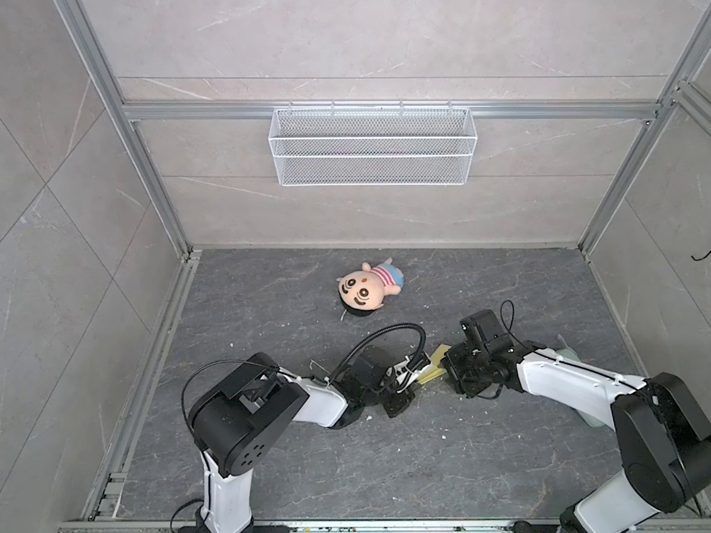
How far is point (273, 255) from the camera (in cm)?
122.0
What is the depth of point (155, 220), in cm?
113.7
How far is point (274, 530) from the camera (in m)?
0.761
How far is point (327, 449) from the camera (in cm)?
86.3
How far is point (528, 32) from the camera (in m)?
0.835
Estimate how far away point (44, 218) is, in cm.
73.9
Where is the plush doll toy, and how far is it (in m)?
(363, 291), 1.024 m
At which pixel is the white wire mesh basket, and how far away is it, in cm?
(302, 154), 95.8 cm
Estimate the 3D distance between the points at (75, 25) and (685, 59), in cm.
120.5
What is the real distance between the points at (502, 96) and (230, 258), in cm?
82.2
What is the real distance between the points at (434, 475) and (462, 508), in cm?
7.4
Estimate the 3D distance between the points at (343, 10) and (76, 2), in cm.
49.1
